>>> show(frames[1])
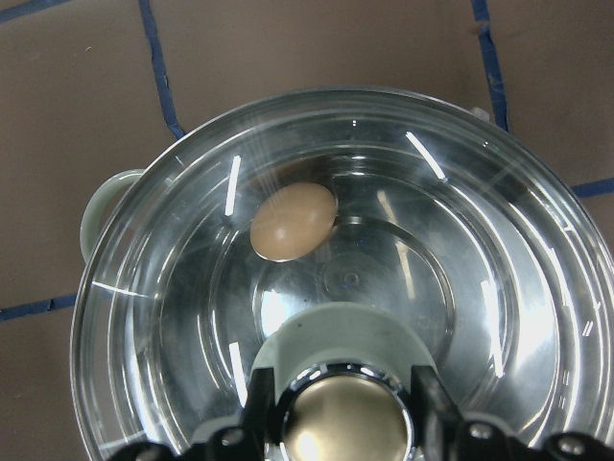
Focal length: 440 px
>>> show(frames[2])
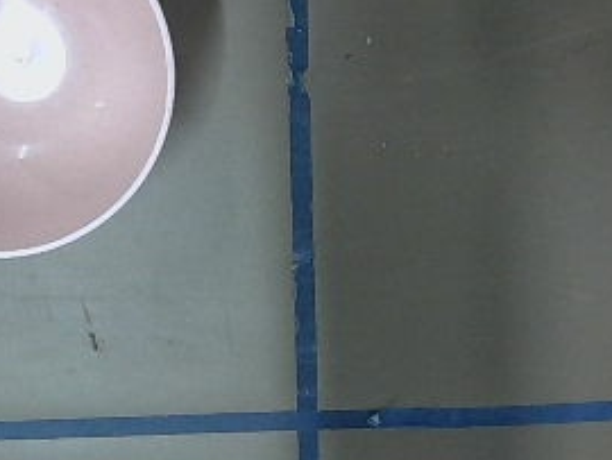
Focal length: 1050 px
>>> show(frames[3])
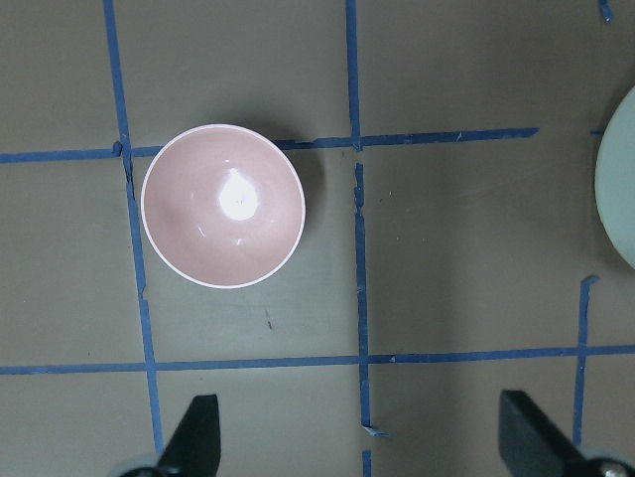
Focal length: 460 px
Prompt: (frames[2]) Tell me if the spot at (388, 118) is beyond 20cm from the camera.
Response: yep

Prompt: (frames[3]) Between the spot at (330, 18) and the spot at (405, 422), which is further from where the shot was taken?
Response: I think the spot at (405, 422).

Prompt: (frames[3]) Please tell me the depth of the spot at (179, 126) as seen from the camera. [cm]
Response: Its depth is about 47.2cm.

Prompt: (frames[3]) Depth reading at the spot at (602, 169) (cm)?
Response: Roughly 45.5cm from the viewpoint.

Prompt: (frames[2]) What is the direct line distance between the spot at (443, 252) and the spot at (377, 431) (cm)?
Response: Roughly 9.5cm.

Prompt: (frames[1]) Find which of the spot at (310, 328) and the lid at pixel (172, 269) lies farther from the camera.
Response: It would be the lid at pixel (172, 269).

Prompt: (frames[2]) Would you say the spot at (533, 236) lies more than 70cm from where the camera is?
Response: nope

